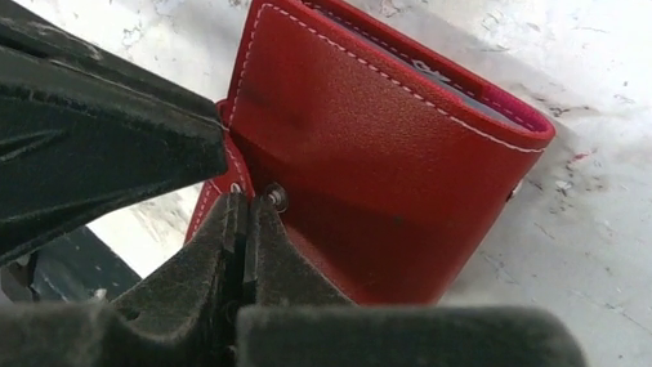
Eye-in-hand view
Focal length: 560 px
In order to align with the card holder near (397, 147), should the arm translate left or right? Easy: right.
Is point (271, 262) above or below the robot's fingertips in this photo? In the photo, point (271, 262) is below the robot's fingertips.
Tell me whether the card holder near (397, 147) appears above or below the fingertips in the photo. In the photo, the card holder near (397, 147) is above the fingertips.
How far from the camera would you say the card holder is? The card holder sits about 127mm away.
